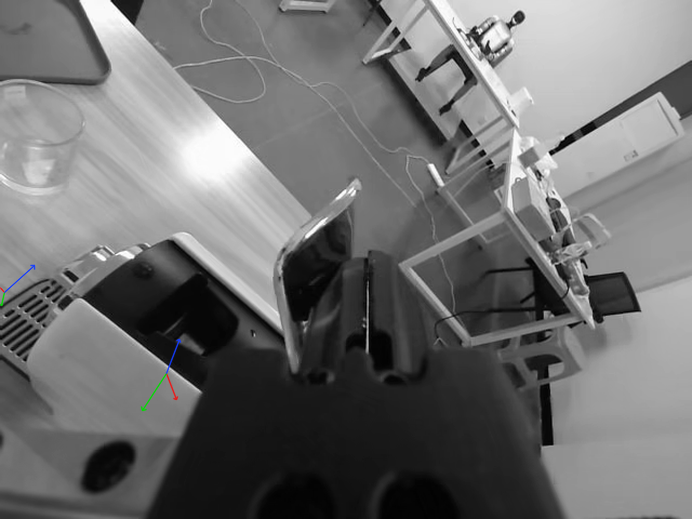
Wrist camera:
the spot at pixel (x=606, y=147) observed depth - 373 cm
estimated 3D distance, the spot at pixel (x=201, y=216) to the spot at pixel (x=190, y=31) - 192 cm
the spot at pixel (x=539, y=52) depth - 358 cm
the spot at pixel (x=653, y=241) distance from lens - 306 cm
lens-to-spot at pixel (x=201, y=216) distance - 42 cm
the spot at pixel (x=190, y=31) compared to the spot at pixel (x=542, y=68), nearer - the spot at pixel (x=190, y=31)
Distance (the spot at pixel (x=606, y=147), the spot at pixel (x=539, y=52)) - 135 cm
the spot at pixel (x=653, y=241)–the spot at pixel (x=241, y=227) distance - 402 cm
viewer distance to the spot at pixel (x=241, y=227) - 46 cm
